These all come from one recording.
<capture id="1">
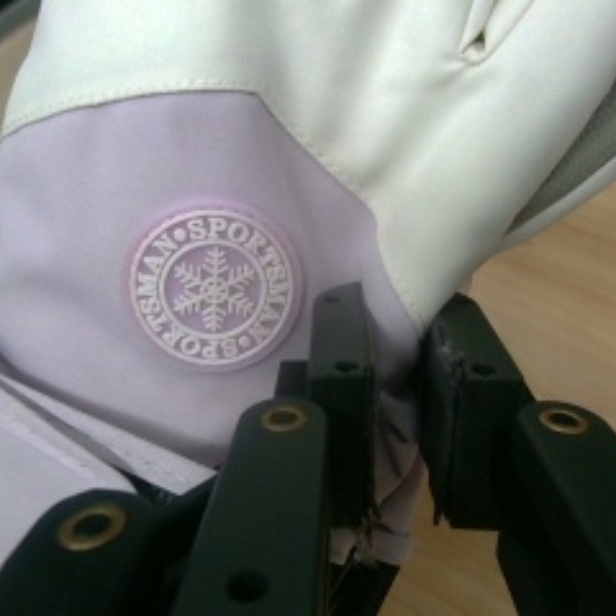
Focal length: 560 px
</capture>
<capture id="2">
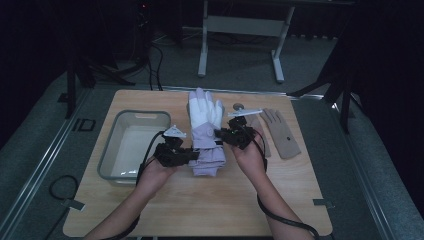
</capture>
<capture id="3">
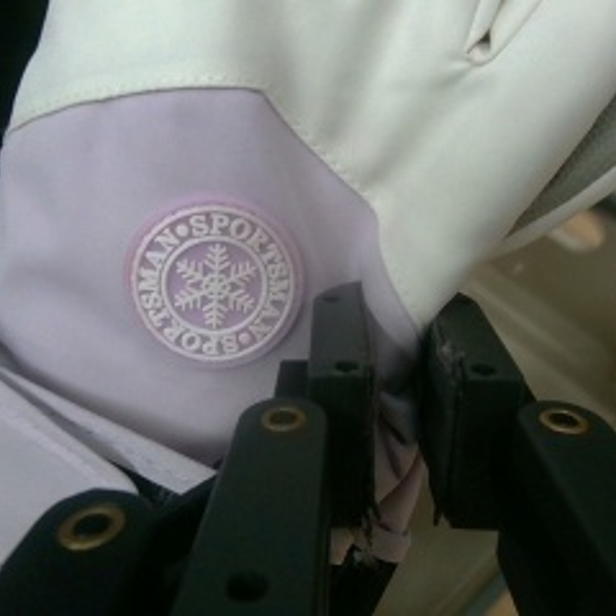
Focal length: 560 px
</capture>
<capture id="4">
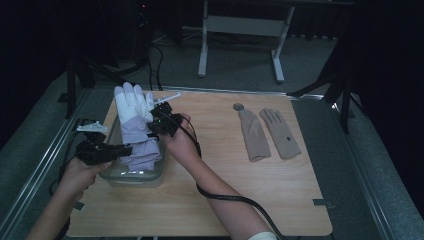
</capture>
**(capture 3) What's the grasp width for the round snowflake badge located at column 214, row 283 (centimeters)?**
2.7 cm

